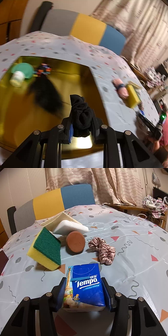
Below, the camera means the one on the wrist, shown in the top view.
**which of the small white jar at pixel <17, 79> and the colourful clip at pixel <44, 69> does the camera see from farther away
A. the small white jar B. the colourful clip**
B.

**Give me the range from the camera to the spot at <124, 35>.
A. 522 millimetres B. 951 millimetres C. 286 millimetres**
B.

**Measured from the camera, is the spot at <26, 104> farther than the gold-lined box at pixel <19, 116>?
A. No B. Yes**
B.

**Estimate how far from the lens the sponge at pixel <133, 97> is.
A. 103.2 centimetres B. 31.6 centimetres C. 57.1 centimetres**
B.

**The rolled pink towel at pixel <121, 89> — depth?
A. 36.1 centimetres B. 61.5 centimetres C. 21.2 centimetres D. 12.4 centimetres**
A.

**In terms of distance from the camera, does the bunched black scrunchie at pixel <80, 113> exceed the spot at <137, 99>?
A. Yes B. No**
B.

